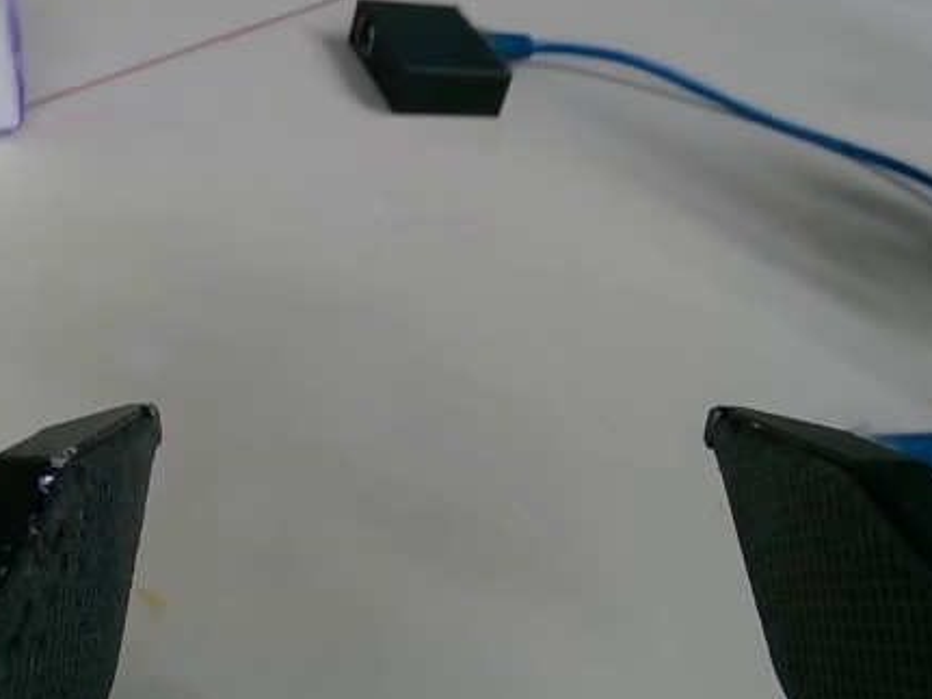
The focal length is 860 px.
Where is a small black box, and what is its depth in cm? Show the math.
Pixel: (431, 61)
Edge pixels: (358, 54), (502, 64)
Size in the image = sqrt((502 - 358)**2 + (64 - 54)**2) = 144 px
Real size ~ 5.5 cm
Distance = focal length * real size / size in the image = 860 * 5.5 / 144 = 32.8 cm
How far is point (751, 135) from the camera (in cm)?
35.8
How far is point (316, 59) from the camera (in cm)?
33.0
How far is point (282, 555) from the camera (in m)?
0.15
